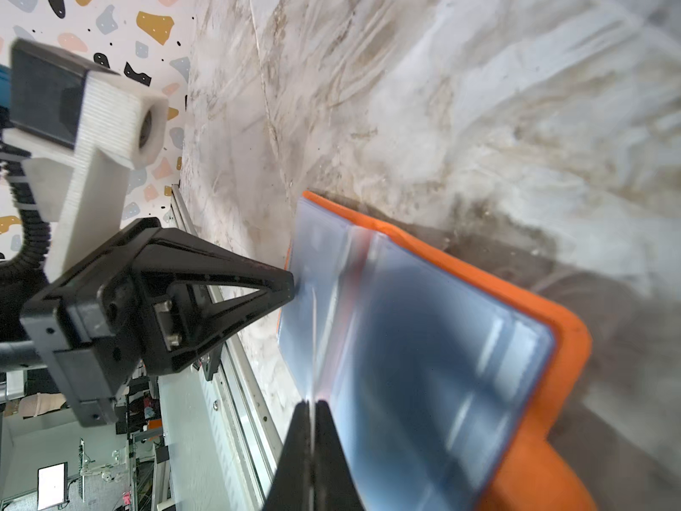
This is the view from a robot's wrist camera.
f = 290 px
Along the camera's viewing axis, the point at column 504, row 382 is 7.9 centimetres out.
Of the point at column 90, row 420 and the point at column 252, row 249, the camera is farther from the point at column 252, row 249.
Relative to the camera, the point at column 162, row 180 sits at a depth of 55.9 centimetres.
From where the picture was taken, the point at column 10, row 160 is about 11.0 centimetres away.
The distance from the camera to the point at column 90, row 125 is 10.1 centimetres.
The point at column 92, row 310 appears at a camera distance of 10.3 centimetres.
